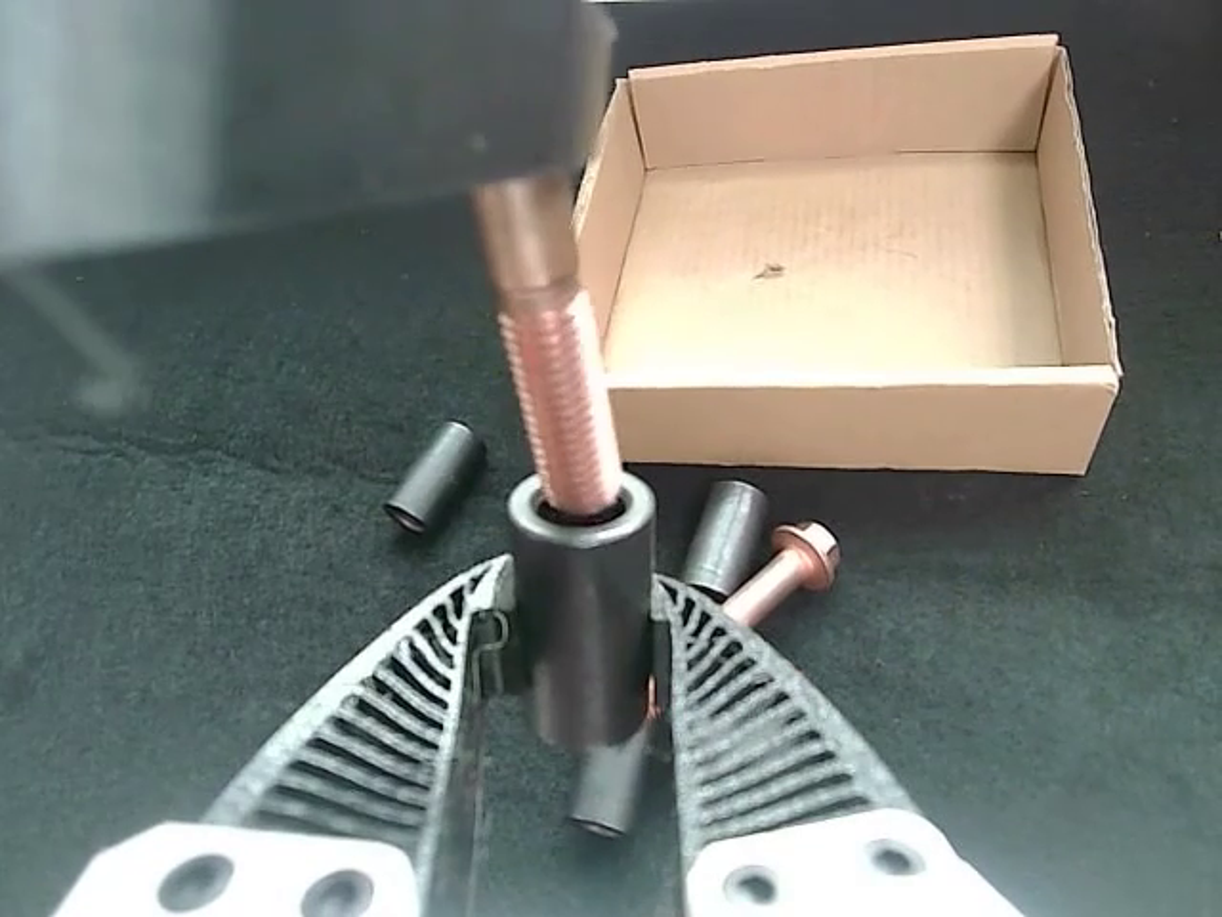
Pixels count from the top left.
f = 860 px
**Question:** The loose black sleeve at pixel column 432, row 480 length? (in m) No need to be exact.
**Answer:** 0.04 m.

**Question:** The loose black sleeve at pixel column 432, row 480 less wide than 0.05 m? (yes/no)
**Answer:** Yes.

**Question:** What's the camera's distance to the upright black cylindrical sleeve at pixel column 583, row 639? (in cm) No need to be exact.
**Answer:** 12 cm.

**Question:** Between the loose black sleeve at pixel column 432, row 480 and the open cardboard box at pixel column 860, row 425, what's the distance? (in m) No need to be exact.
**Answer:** 0.14 m.

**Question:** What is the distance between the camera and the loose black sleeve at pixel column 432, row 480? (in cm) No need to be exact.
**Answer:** 29 cm.

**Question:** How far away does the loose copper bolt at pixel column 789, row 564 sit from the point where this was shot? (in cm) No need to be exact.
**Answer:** 25 cm.

